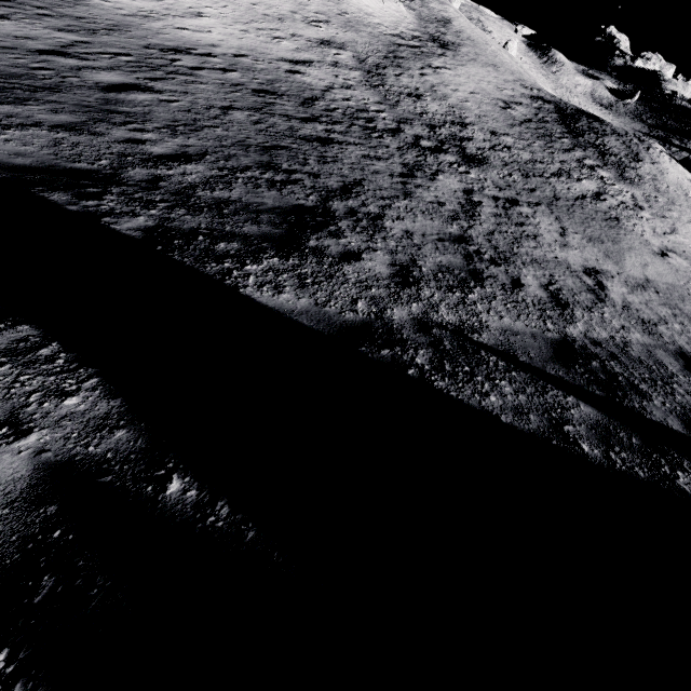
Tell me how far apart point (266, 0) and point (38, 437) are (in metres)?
32.2

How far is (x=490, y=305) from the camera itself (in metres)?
6.62

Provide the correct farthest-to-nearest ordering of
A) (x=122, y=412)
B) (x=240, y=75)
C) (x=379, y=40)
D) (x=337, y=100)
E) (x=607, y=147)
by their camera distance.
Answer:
(x=379, y=40), (x=607, y=147), (x=337, y=100), (x=240, y=75), (x=122, y=412)

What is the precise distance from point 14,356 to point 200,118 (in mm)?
10334

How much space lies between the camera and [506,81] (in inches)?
1225

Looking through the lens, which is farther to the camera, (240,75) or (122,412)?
(240,75)

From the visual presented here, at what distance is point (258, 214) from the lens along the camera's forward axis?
264 inches

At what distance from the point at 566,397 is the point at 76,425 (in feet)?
17.6

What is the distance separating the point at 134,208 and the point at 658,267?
17344mm

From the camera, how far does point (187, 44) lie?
50.7 ft

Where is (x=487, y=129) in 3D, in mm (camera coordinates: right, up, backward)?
(8591, 13099, -20906)

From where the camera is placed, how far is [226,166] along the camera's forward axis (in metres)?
8.10

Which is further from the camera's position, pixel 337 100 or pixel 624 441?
pixel 337 100

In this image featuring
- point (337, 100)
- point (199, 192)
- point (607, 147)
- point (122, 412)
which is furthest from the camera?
point (607, 147)

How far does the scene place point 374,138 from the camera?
14047 mm

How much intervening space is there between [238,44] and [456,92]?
15.0 meters

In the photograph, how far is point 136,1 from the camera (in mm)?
17062

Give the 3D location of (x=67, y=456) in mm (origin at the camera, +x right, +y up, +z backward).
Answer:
(-1785, -711, -2219)

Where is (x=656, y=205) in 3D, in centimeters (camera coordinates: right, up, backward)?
(1800, 808, -1997)

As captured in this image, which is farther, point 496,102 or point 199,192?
point 496,102

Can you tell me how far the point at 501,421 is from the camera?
12.5 ft

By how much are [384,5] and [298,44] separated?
818 inches

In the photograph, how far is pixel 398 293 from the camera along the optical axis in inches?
231
